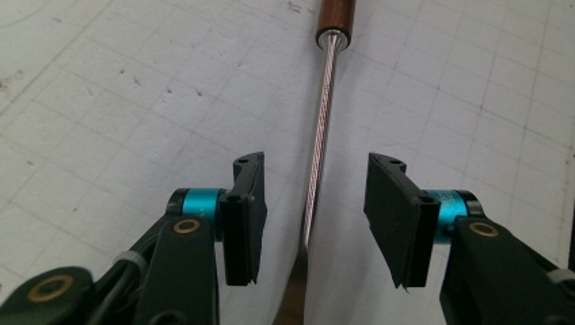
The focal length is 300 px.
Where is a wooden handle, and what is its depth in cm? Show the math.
Location: (341, 22)
Opposite edges: (319, 18), (352, 23)
Apparent span = √((352 - 319)² + (23 - 18)²) = 33 px
Physical span ≈ 1.6 cm
Depth = focal length · physical span / apparent span = 300 · 1.6 / 33 = 14.5 cm
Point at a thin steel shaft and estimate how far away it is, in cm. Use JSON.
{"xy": [334, 39], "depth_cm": 14.2}
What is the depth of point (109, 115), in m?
0.13
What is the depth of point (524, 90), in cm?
15.6
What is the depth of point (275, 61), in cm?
15.0
